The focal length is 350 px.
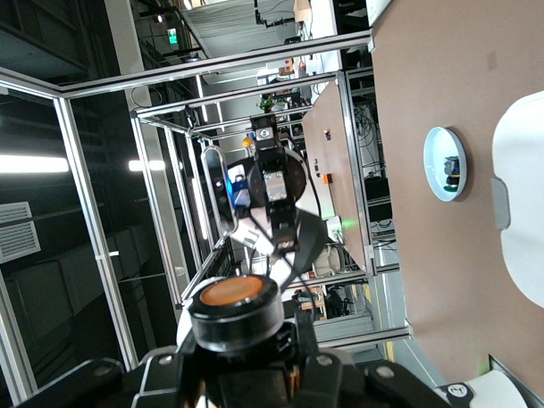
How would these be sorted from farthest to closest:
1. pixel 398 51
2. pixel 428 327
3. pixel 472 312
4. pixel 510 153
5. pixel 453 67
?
pixel 428 327 → pixel 398 51 → pixel 472 312 → pixel 453 67 → pixel 510 153

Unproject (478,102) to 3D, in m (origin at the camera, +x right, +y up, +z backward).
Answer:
(0.412, 0.204, -0.679)

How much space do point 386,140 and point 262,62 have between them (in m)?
0.549

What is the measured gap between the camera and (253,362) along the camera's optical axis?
13.2 cm

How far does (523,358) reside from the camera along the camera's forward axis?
670 mm

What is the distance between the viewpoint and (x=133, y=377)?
11.5 cm

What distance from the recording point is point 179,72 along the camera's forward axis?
1285 mm

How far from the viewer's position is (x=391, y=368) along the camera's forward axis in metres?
0.108

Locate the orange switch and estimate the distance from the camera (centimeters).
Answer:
(238, 302), 13.2 centimeters

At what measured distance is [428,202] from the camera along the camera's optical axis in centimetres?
99.8

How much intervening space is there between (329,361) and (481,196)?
0.750 meters

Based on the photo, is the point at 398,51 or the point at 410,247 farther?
the point at 410,247

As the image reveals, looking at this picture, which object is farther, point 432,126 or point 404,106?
point 404,106

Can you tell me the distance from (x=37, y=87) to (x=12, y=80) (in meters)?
0.090

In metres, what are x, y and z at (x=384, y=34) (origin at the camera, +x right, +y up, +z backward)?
(0.366, 0.551, -1.113)

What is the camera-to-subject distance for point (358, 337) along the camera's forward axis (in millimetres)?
1402

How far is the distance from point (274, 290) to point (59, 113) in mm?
1424

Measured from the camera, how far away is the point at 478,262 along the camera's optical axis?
0.778 m
